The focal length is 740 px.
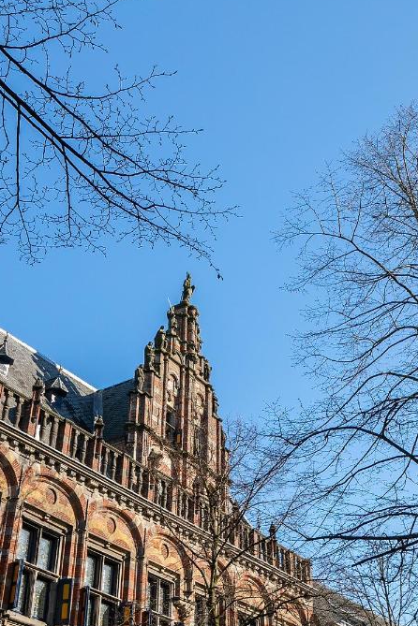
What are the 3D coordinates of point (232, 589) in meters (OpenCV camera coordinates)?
(0.66, 7.61, 20.37)

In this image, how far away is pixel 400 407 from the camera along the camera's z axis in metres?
10.3

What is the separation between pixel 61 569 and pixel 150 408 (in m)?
6.92

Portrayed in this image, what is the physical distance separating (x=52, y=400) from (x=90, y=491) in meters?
5.13

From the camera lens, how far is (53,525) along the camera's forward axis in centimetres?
1819

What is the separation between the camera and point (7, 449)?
17342mm

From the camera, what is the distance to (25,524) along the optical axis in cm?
1760

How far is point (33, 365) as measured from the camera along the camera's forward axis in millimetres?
25031

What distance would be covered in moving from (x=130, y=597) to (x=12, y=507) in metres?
4.80

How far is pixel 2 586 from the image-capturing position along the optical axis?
52.2 feet

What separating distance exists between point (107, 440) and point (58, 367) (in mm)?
4762

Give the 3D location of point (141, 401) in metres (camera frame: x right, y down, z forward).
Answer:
(-2.17, 2.85, 23.70)

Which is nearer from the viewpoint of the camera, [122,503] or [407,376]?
[407,376]

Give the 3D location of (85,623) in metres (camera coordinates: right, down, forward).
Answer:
(-2.92, 7.37, 17.52)

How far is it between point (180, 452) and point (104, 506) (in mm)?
2792

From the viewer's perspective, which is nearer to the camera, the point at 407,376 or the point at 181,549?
the point at 407,376

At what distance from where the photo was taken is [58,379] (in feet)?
77.3

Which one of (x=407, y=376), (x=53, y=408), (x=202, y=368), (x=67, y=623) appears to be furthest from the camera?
(x=202, y=368)

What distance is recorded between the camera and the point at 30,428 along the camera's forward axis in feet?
59.5

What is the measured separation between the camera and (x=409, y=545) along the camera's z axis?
361 inches

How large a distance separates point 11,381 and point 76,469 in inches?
176

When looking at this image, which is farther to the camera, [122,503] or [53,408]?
[53,408]

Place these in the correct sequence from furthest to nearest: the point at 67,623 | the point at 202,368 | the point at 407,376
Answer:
the point at 202,368 → the point at 67,623 → the point at 407,376
